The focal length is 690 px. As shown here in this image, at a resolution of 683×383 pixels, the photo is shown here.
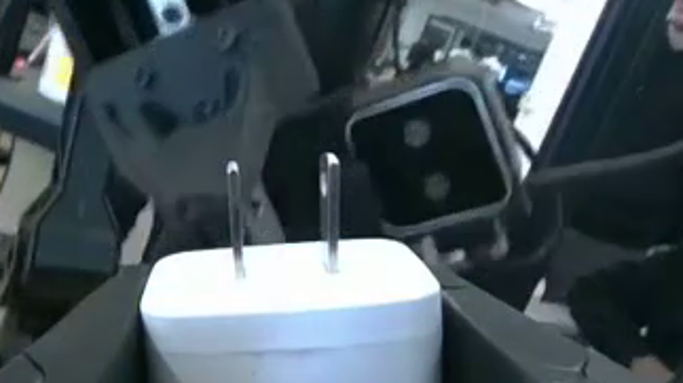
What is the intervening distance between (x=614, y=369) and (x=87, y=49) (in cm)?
15.2

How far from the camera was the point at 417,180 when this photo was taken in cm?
22.6

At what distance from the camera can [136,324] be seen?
0.082m

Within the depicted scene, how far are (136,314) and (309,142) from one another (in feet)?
0.434

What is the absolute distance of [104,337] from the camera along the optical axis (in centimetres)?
7.5

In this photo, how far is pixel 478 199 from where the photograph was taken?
0.227 metres

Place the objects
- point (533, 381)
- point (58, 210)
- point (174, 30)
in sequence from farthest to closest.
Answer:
point (58, 210)
point (174, 30)
point (533, 381)

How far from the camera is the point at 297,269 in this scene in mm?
92

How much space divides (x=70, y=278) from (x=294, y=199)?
1.136ft

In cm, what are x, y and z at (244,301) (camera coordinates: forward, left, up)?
(8.2, 1.2, -1.3)

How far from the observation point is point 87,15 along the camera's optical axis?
0.590 feet

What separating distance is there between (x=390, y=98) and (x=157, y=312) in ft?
0.490

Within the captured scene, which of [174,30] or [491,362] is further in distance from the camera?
[174,30]

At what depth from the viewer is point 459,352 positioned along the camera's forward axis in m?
0.089

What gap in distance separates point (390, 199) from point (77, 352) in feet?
0.533

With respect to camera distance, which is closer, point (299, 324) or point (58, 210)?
point (299, 324)

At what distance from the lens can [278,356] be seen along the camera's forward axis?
0.272ft

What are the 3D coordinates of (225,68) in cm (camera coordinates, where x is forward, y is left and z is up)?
(17.7, 3.1, 3.2)

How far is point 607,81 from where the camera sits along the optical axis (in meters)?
0.574

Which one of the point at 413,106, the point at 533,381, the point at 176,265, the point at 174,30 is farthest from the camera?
the point at 413,106

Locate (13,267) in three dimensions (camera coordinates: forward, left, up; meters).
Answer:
(0.498, 0.254, -0.060)

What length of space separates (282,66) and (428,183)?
0.225 ft
